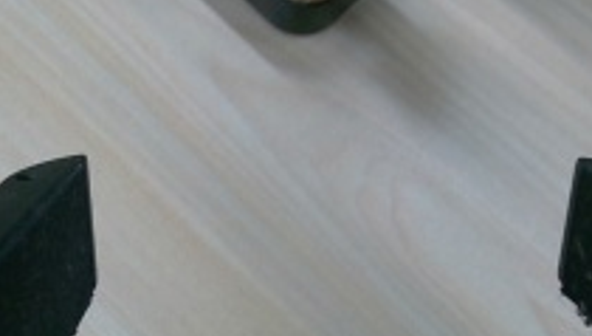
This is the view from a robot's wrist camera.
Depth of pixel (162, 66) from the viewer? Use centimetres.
Looks like 25.3 cm.

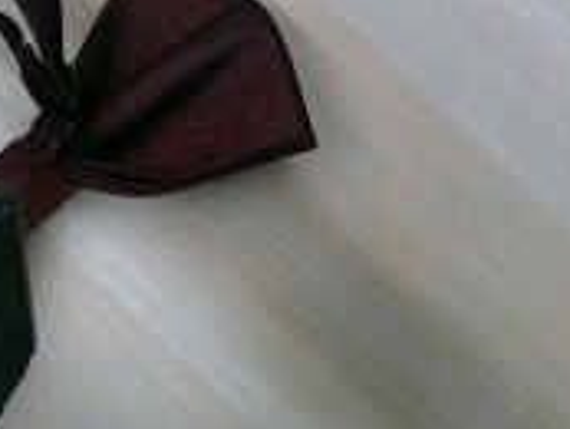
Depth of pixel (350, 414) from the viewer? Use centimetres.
Looks like 16.0 cm.

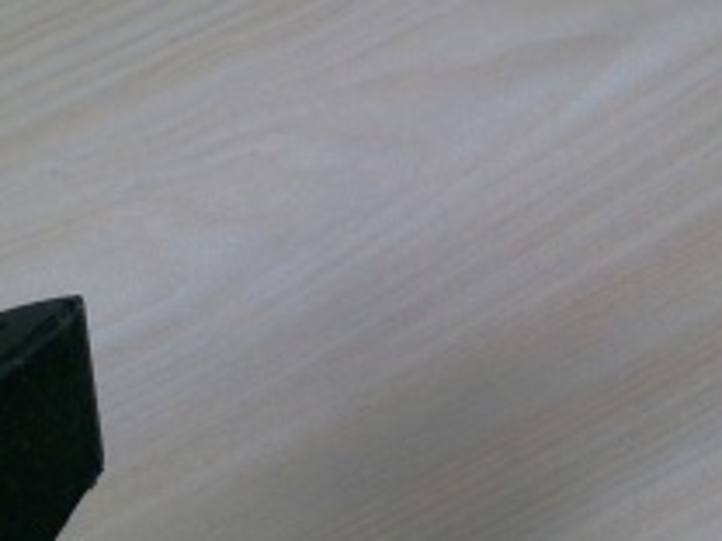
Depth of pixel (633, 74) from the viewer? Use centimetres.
Looks like 19.3 cm.

